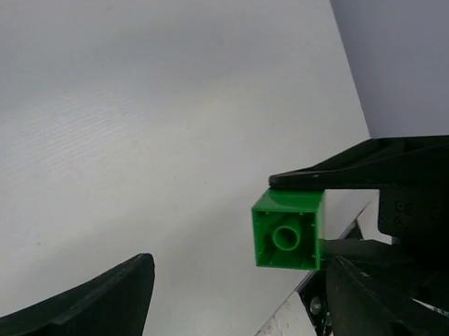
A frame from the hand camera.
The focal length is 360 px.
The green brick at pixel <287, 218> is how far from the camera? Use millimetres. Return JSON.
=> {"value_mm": 171}
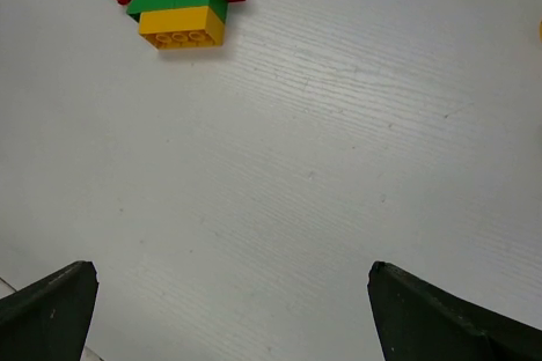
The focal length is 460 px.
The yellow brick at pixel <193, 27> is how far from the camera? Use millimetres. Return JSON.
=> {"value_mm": 353}
